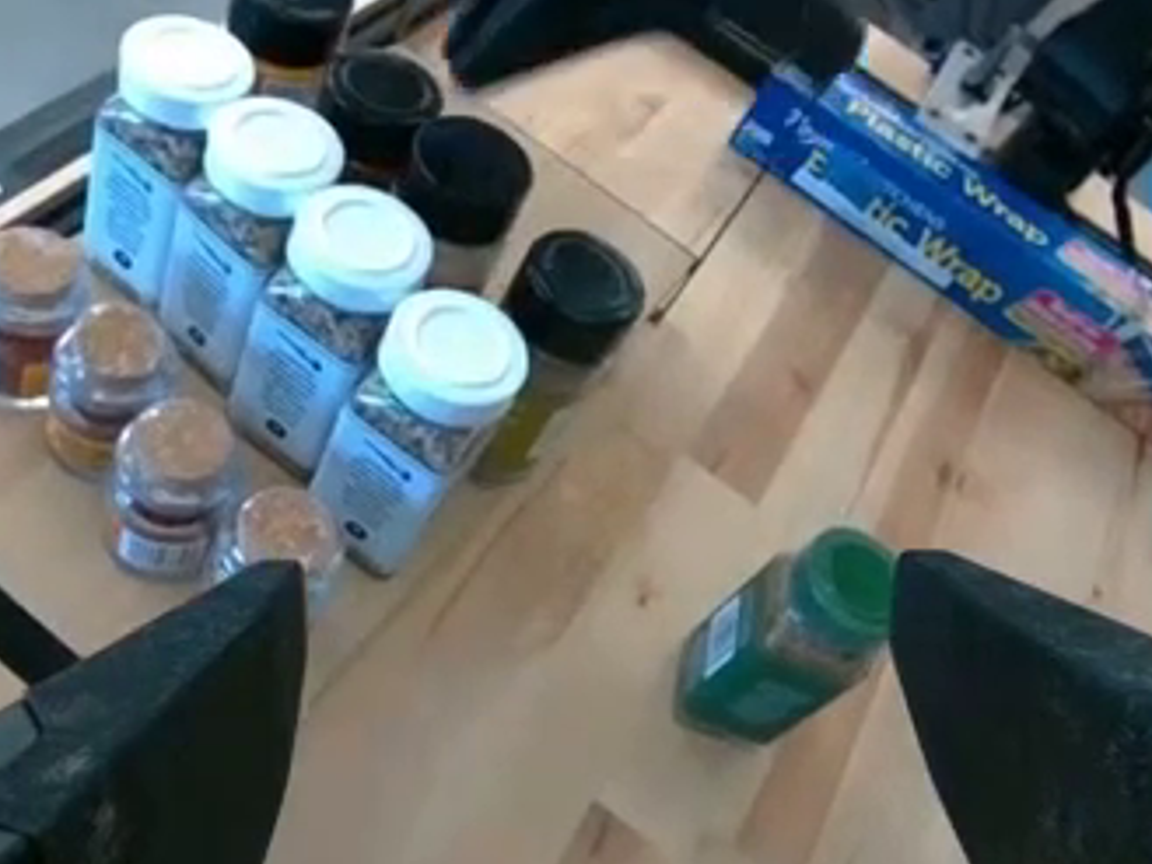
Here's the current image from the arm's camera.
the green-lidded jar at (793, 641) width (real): 2.1 inches
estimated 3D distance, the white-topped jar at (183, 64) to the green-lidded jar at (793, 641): 11.6 inches
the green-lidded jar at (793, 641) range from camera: 16.2 inches
